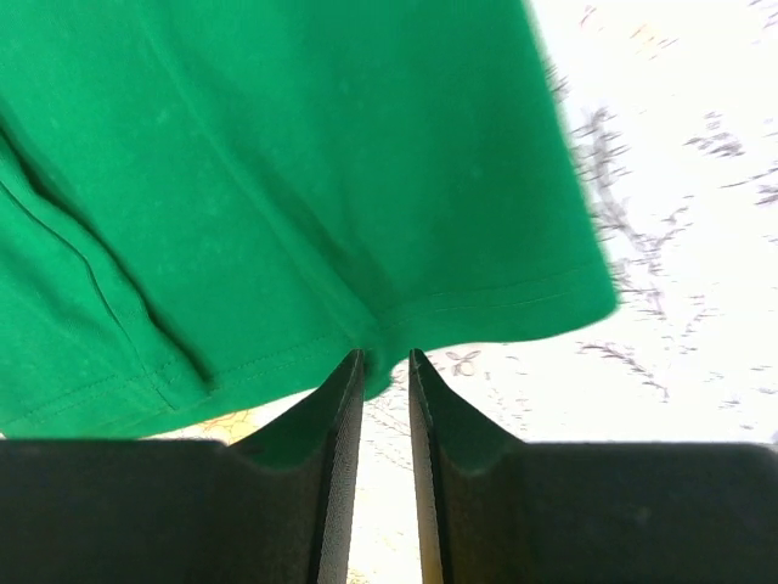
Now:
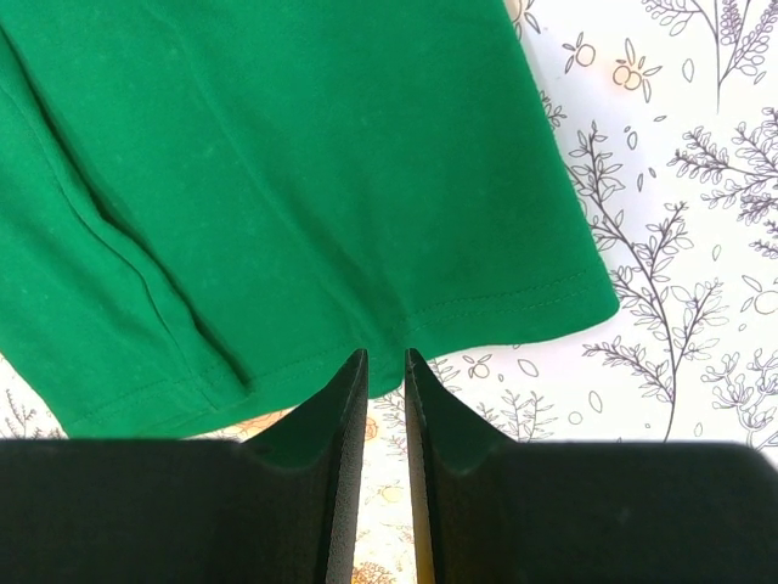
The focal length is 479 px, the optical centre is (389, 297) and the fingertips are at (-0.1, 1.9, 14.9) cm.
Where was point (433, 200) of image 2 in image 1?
[420, 180]
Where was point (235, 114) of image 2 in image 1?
[192, 73]
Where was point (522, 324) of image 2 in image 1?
[516, 320]
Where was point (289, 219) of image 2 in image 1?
[257, 198]
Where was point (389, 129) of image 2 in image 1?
[372, 97]
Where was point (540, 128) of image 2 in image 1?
[541, 103]
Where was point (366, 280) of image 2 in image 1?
[346, 268]
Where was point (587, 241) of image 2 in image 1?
[587, 231]
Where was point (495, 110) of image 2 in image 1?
[493, 77]
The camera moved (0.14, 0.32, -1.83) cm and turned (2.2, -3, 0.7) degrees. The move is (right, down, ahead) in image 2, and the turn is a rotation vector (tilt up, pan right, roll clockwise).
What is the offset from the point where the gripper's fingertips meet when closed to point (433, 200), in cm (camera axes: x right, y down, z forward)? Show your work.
Same point in image 1: (420, 180)
Lens distortion: small
Without the rotation = (420, 180) rotated by (-2.2, 3, -0.7) degrees = (444, 198)
Disparity in x = 444 - 433 = 11 px
Pixels from centre = 444 - 389 = 55 px
Depth = (focal length × move right - pixels from centre × move ahead) / disparity = (479 × 0.14 - 55 × (-1.83)) / 11 = (67.06 - (-100.65)) / 11 = 167.71 / 11 = 15.2 cm
Right of the camera = (x - centre x) × depth / focal length = (433 - 389) × 15.2 / 479 = 1.4 cm
Down from the camera = (y - centre y) × depth / focal length = (200 - 297) × 15.2 / 479 = -3.1 cm
From the fingertips = (right, down, depth) - fingertips = (1.4, -3.1, 15.2) - (-0.1, 1.9, 14.9) = (1.5, -5.0, 0.3) cm
Between the fingers? no
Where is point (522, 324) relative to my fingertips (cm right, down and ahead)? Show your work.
Same point in image 1: (516, 320)
Lens distortion: small
Without the rotation = (516, 320) rotated by (-2.2, 3, -0.7) degrees = (544, 337)
Disparity in x = 544 - 522 = 22 px
Pixels from centre = 544 - 389 = 155 px
Depth = (focal length × move right - pixels from centre × move ahead) / disparity = (479 × 0.14 - 155 × (-1.83)) / 22 = (67.06 - (-283.65)) / 22 = 350.71 / 22 = 15.9 cm
Right of the camera = (x - centre x) × depth / focal length = (522 - 389) × 15.9 / 479 = 4.4 cm
Down from the camera = (y - centre y) × depth / focal length = (324 - 297) × 15.9 / 479 = 0.9 cm
From the fingertips = (right, down, depth) - fingertips = (4.4, 0.9, 15.9) - (-0.1, 1.9, 14.9) = (4.5, -1.0, 1.0) cm
Between the fingers? maybe
